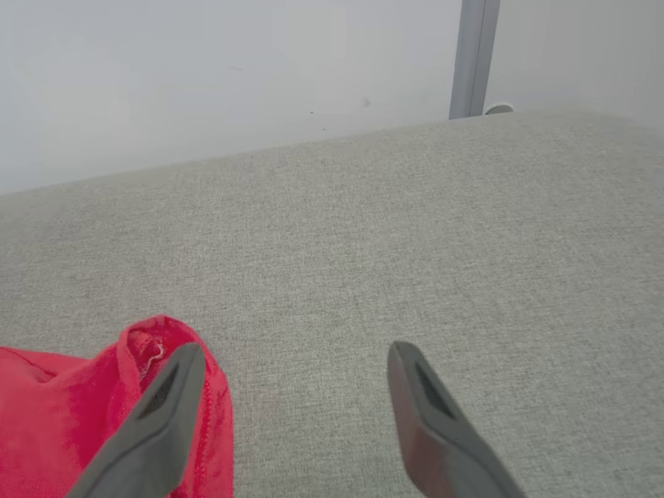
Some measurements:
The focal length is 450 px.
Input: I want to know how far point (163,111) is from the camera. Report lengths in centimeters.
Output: 52.0
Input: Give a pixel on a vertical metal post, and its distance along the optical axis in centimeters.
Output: (476,31), 55.5cm
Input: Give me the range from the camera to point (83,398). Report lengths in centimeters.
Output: 18.6
